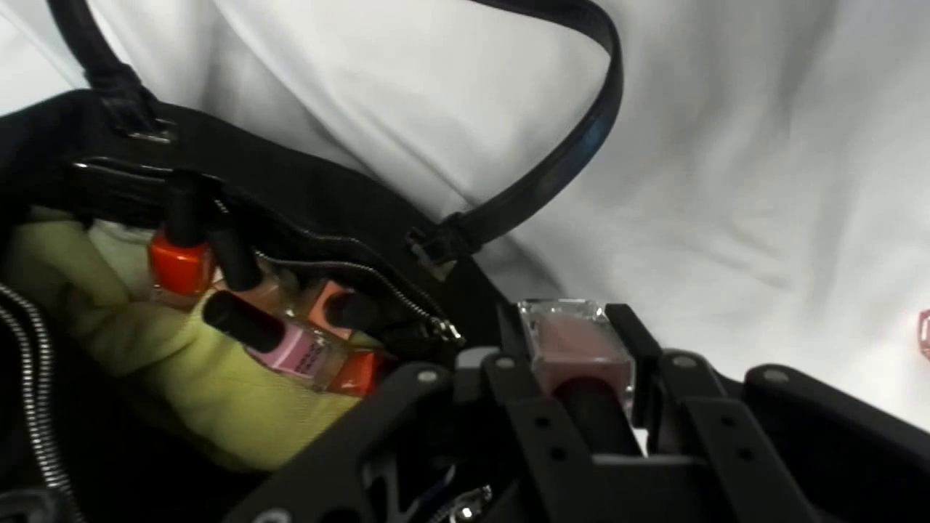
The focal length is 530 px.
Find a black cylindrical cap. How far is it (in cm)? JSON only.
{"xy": [253, 327], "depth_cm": 24.3}
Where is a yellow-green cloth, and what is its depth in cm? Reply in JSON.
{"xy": [250, 415], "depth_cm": 28.7}
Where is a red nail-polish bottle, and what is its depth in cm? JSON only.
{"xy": [182, 266], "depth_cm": 25.9}
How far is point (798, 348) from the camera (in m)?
0.287
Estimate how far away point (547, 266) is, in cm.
29.0
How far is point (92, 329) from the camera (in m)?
0.276
